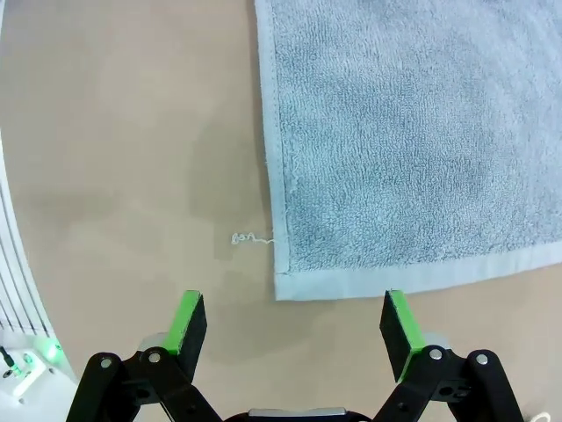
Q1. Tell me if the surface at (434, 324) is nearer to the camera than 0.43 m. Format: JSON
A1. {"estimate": true}

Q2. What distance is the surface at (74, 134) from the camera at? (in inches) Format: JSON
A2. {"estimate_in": 5.9}

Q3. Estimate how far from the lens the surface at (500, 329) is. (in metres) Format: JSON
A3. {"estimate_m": 0.194}

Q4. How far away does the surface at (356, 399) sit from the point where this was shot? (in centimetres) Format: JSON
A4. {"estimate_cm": 20.5}

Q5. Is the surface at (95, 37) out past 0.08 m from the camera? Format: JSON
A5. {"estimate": true}

